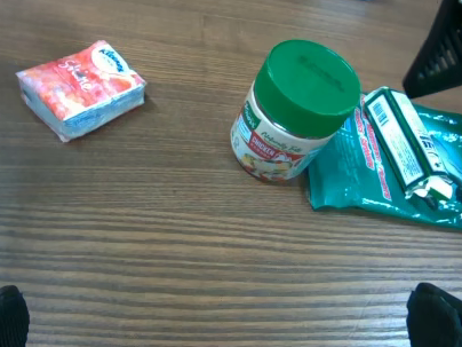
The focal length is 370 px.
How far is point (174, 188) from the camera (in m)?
0.265
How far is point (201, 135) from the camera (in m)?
0.295
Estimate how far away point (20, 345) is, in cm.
9.1
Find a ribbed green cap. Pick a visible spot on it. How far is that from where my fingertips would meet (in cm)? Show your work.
Where the fingertips would meet: pixel (215, 305), depth ~ 9.5 cm
Ribbed green cap: pixel (308, 85), depth ~ 23.0 cm
Forward = object depth - fingertip depth = 23.0 - 9.5 = 13.5 cm
Right of the fingertips ~ 5.6 cm
Down from the fingertips ~ -8.8 cm
Straight-line distance = sqrt(forward**2 + right**2 + down**2) = sqrt(13.5**2 + 5.6**2 + (-8.8)**2) = 17.1 cm
